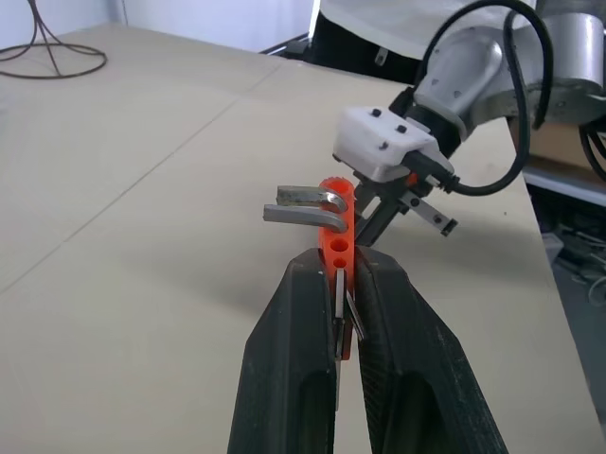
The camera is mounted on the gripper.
Along the camera's viewing axis, the orange holder located at (347, 256) is 9.0 cm out.
The picture puts point (530, 293) at a depth of 28.7 cm.
The camera is separated from point (412, 132) by 23.0 cm.
Point (415, 130) has a depth from the camera of 23.2 cm.
Of point (193, 152) and point (50, 228), the one with the larger depth is point (193, 152).
The depth gap between point (363, 310) and the farther point (434, 54) is 20.2 cm.
The distance from point (412, 132) to the orange holder located at (347, 256) is 16.5 cm.
